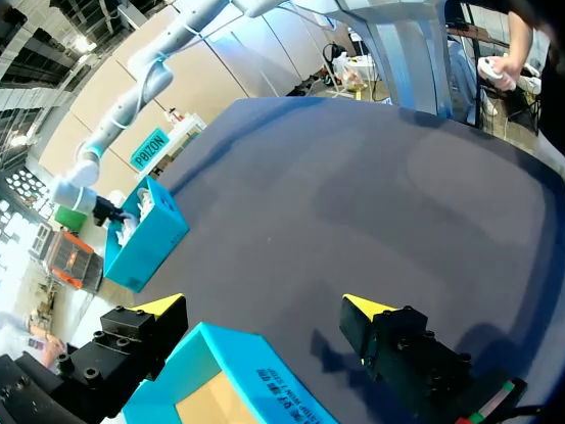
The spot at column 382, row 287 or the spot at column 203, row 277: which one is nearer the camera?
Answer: The spot at column 382, row 287.
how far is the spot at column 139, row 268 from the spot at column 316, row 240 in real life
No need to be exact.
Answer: 21 inches.
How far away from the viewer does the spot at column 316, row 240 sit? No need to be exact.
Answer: 16 inches.
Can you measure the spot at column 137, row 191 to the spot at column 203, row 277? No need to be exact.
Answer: 22 inches.
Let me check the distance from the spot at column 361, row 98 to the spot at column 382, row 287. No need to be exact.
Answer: 87 inches.
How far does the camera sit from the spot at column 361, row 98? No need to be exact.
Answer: 76 inches.
